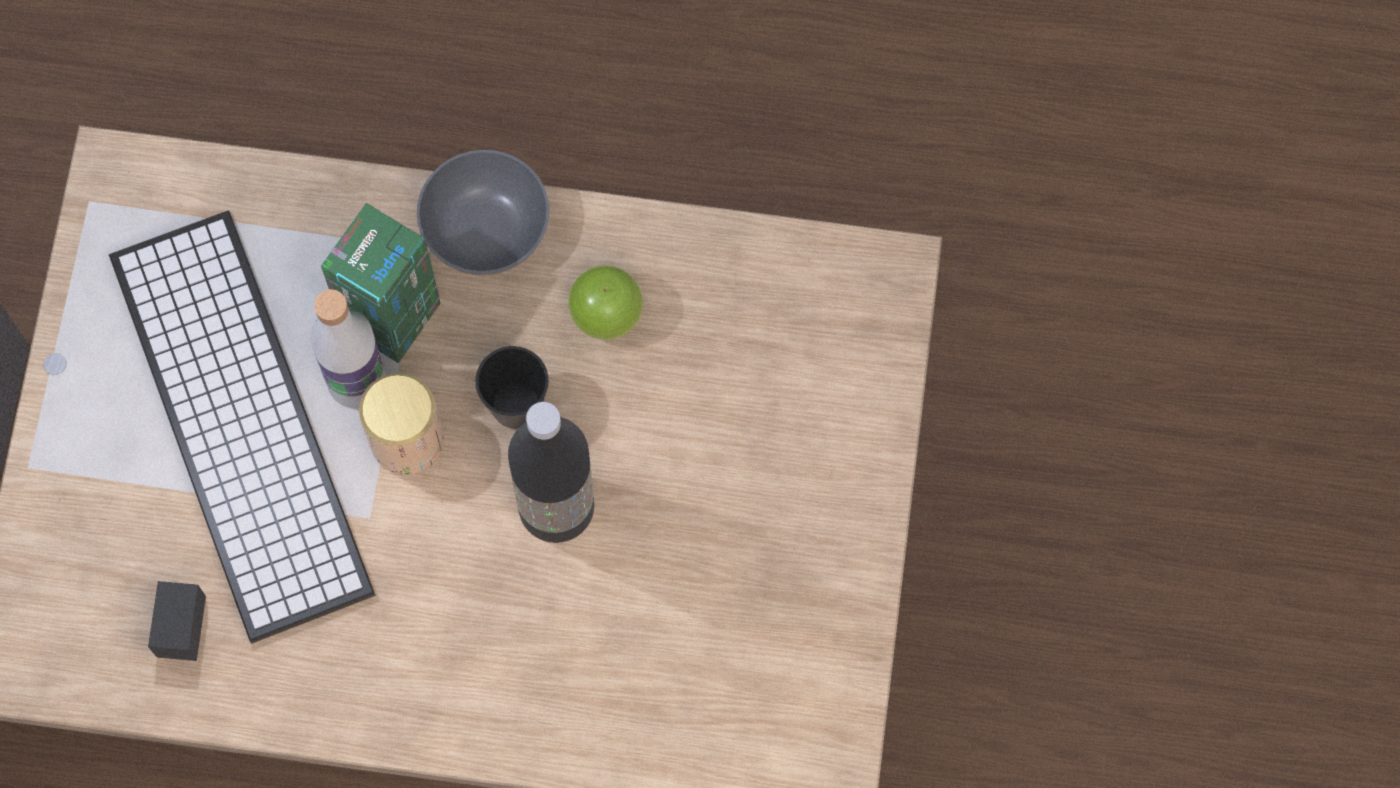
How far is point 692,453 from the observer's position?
282.7 cm

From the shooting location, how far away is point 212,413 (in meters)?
2.82

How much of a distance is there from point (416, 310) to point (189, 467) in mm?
274

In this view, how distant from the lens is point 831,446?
9.287 feet

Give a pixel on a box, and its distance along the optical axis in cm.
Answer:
(177, 621), 272.0 cm

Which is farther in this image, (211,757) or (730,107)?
(730,107)

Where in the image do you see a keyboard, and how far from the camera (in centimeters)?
[241,427], 281.6 centimeters

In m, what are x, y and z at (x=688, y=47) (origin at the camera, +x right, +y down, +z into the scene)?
(-0.016, -0.478, 3.892)

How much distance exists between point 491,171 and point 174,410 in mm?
402

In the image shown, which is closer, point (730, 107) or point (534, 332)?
point (534, 332)

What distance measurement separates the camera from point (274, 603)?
2.76m

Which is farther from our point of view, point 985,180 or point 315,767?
point 985,180

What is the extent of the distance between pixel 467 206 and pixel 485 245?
4.7cm

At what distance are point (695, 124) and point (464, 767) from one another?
1.36 m

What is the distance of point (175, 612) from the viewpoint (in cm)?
272.2

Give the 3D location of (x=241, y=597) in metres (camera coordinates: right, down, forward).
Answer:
(-0.449, 0.199, 2.764)

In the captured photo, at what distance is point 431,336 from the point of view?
286.1 centimetres

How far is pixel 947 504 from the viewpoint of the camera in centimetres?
370.0

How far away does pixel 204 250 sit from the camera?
2.87m
